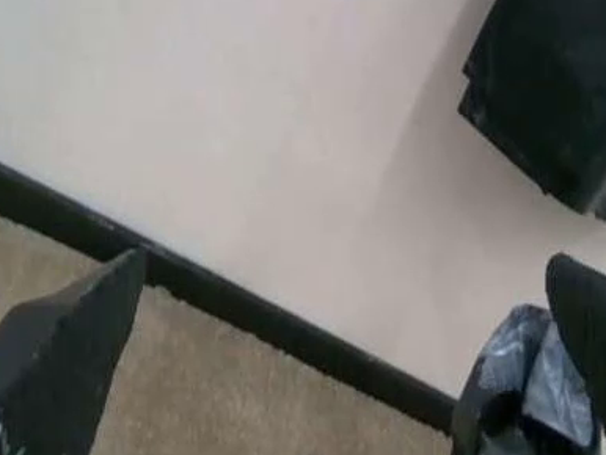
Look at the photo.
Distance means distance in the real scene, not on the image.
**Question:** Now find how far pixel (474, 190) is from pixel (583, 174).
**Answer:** 15.1 centimeters

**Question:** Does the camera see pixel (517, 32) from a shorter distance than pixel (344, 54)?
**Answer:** yes

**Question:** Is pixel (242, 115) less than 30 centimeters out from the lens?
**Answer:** no

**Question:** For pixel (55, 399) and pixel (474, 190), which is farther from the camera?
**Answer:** pixel (474, 190)

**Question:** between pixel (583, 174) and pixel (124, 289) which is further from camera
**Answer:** pixel (583, 174)

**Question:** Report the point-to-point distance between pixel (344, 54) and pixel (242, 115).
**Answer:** 11.4 centimeters

